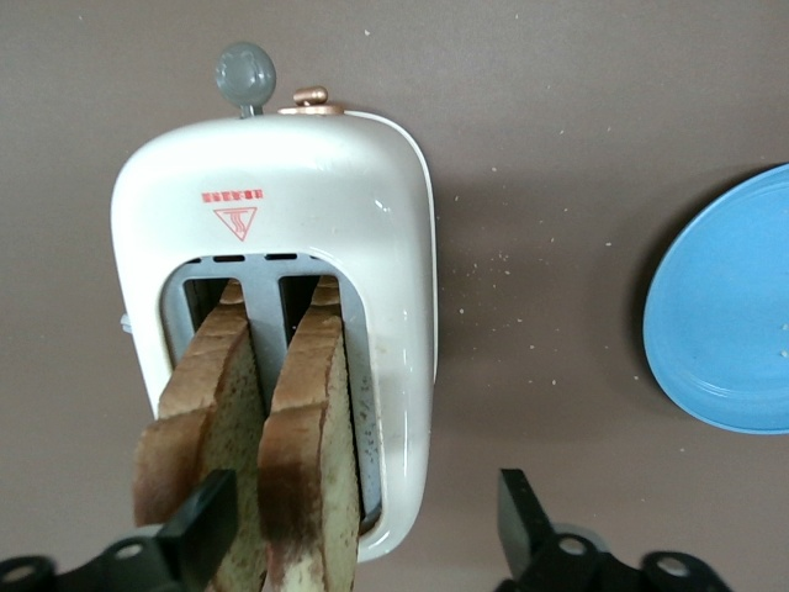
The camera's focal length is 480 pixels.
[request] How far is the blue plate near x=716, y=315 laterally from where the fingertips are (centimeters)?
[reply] right by 24.1 centimetres
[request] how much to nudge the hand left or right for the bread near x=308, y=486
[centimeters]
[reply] left by 1.7 centimetres
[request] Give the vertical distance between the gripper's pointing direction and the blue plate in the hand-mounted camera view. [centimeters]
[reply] up by 3.6 centimetres
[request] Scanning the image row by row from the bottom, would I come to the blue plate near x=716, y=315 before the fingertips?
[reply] no
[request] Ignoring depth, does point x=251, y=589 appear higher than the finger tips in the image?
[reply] no
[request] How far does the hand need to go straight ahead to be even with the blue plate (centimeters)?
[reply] 18.3 centimetres
